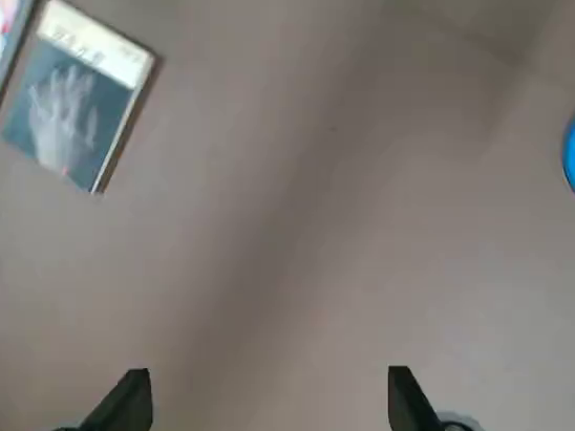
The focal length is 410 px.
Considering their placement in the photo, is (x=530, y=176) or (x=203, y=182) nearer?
(x=530, y=176)

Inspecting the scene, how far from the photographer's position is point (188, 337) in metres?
0.580

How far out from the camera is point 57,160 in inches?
23.15

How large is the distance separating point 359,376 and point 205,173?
0.343 meters

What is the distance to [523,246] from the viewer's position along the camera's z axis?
477 mm

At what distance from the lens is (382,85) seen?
49.2 cm

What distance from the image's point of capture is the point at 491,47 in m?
0.463

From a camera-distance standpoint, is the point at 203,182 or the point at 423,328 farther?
the point at 203,182

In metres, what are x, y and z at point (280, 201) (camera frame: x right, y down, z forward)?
(-0.009, -0.017, 0.533)

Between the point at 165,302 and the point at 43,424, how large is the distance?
0.311 m

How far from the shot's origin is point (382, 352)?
0.525 meters

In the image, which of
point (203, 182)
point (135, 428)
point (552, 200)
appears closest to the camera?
point (135, 428)

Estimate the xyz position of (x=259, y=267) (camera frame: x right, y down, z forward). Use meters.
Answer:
(-0.037, 0.071, 0.548)

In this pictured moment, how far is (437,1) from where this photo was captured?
47.1 cm

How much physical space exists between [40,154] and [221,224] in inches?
11.34

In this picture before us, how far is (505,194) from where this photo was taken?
47.6 centimetres

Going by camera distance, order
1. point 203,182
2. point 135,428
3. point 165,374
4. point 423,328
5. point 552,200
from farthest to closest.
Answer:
point 165,374
point 203,182
point 423,328
point 552,200
point 135,428

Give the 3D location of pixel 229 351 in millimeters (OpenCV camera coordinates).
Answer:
(-82, 193, 569)

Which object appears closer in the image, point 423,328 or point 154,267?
point 423,328

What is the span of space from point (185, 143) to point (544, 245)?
0.468 meters

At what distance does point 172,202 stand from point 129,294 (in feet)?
0.502

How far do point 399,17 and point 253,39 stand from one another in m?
0.179

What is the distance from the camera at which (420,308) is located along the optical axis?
1.673ft
